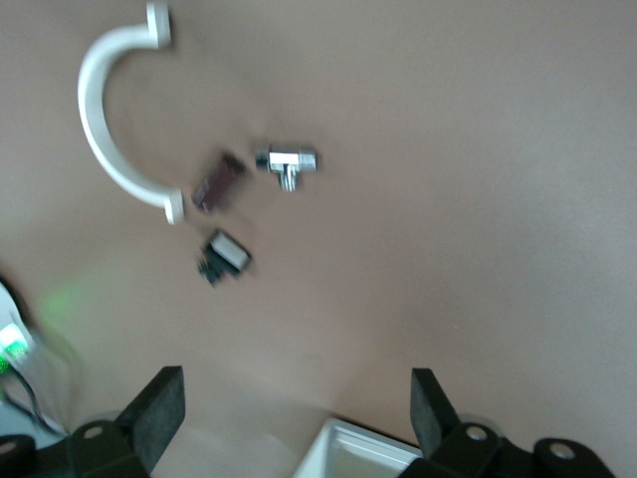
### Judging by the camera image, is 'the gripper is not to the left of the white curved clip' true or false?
True

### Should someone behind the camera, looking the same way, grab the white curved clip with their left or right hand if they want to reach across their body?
Right

